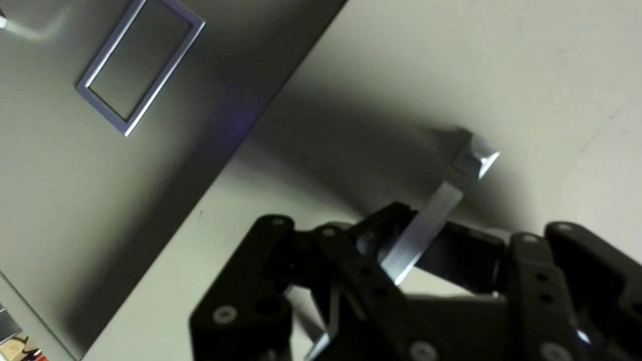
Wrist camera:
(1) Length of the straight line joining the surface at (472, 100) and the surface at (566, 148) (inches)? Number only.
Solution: 1.8
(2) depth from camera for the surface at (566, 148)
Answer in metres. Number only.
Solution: 0.166
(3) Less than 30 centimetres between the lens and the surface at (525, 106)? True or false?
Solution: true
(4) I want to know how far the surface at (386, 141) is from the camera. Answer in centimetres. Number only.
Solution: 18.2
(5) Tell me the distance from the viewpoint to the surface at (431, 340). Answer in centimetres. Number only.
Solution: 7.1
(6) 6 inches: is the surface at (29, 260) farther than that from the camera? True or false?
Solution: true
